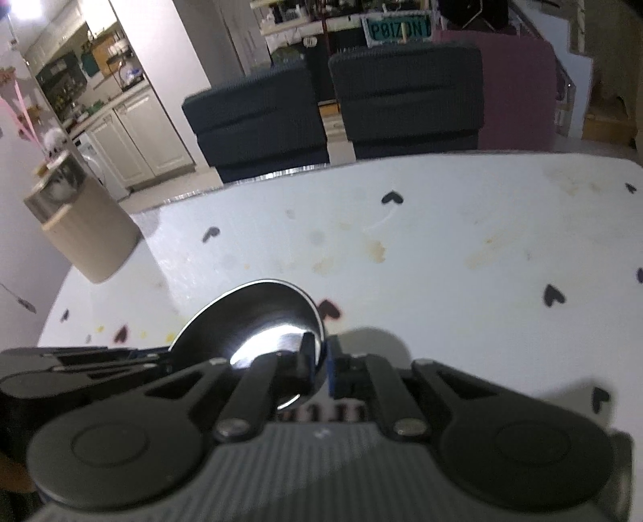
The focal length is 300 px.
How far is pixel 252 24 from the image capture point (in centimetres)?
156.0

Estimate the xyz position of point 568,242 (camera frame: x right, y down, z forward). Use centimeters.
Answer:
(29.1, -4.0, 26.9)

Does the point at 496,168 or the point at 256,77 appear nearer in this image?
the point at 496,168

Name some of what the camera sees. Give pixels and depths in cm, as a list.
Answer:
- beige cylindrical container (87, 233): 36.5 cm
- bowl (257, 317): 19.5 cm
- table (441, 260): 30.2 cm

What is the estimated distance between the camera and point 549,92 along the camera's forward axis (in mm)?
1129

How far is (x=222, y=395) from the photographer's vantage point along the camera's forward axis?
0.076 m

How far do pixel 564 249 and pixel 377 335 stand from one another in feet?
0.807

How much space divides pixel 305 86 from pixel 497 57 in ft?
4.146

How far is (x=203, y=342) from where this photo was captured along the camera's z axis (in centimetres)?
18.3

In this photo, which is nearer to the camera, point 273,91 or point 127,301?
point 127,301

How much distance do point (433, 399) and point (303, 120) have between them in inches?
30.83

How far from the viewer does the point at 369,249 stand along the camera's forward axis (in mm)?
334

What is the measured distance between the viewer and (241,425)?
5.6 centimetres

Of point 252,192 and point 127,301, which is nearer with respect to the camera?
point 127,301

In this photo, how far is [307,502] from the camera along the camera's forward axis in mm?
38

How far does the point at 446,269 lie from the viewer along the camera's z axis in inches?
11.57

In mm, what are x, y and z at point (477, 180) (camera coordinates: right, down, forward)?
(210, -129, 358)

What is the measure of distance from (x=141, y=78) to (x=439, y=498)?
253.0 centimetres
